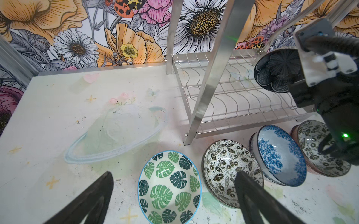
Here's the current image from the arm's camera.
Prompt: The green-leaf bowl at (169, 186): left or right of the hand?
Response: left

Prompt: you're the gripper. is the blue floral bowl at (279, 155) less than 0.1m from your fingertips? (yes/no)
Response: no

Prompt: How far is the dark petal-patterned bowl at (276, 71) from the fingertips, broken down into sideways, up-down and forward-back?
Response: right 0.273m, up 0.018m and forward 0.274m

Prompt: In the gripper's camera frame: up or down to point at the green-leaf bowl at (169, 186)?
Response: down

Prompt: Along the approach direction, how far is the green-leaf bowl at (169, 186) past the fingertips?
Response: 0.117m

